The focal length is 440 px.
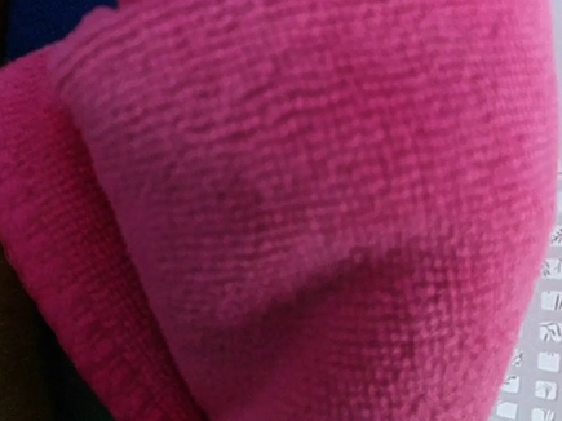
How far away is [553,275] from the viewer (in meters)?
0.117

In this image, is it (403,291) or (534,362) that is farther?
(534,362)

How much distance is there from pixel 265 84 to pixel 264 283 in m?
0.021

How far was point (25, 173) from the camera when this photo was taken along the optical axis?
52mm

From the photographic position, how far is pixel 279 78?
4.0cm

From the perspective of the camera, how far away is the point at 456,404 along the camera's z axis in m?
0.045

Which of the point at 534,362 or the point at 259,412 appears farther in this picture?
the point at 534,362

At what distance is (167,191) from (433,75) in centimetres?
3.0

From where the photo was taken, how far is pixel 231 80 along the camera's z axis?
4.0 cm

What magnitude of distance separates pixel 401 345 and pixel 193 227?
25 millimetres

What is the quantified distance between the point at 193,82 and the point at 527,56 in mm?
37

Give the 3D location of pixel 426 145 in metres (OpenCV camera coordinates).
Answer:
(0.015, -0.007, 0.042)

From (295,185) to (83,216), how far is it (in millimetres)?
30

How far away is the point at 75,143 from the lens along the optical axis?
5.4 centimetres

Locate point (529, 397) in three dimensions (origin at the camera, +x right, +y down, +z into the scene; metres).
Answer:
(0.082, 0.064, 0.123)

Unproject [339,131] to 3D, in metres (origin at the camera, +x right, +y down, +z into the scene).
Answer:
(0.006, -0.008, 0.041)

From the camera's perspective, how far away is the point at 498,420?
13.0 cm

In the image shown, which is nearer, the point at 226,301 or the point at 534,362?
the point at 226,301

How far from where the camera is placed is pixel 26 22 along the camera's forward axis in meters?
0.094

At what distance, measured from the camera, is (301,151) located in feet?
0.137
